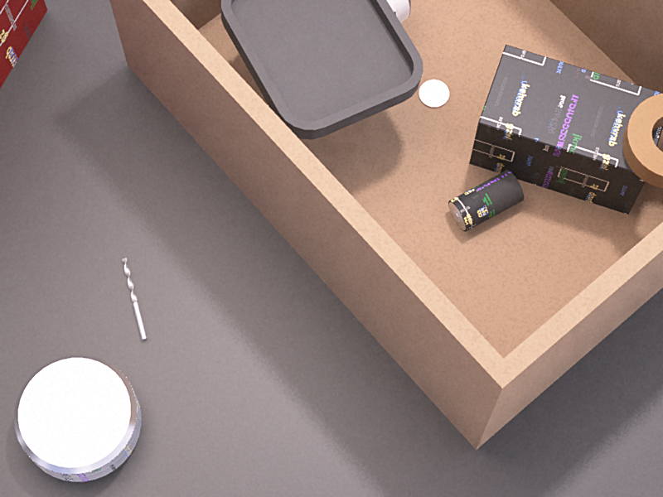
the battery at (486, 200) camera distance: 43.0 in.
the spot at (359, 468)–the battery at (486, 200) distance: 8.5 in.
greater camera distance (the spot at (471, 362), the coin at (433, 94)): The coin at (433, 94).
direct distance the coin at (433, 94)–the spot at (619, 251): 7.3 in.
measured distance the spot at (370, 44) to the box at (560, 128): 5.9 in.
the box at (560, 128) range from camera: 41.6 in.
